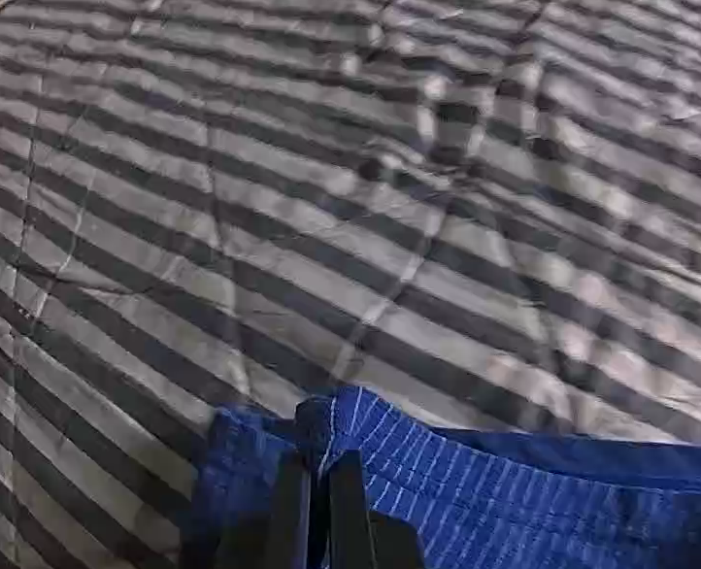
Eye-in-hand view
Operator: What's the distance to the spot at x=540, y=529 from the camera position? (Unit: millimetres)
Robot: Somewhere near 152 millimetres.
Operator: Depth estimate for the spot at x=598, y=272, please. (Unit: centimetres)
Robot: The depth is 20.1 centimetres.
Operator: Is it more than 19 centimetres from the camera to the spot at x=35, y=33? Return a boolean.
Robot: True
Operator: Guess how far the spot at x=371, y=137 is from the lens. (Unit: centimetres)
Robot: Around 24.9 centimetres.
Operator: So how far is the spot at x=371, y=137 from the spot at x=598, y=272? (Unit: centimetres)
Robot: That's roughly 10.9 centimetres.
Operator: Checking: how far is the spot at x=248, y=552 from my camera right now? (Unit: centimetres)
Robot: It's about 8.4 centimetres away.
